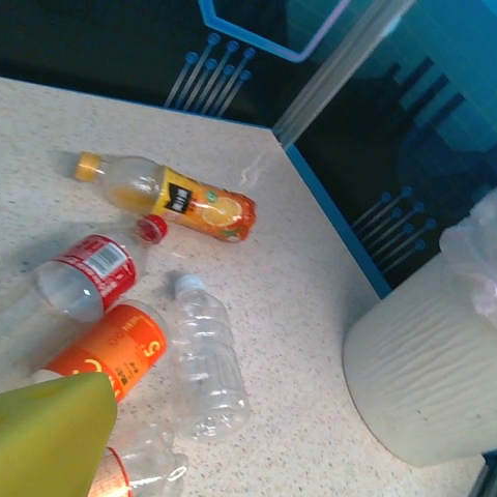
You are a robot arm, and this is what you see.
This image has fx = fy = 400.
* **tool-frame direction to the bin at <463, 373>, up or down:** down
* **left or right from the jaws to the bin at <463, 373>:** right
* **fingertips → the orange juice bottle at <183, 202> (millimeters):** 400
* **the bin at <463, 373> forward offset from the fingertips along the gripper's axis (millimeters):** 241
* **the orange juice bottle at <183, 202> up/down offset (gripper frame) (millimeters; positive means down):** 89
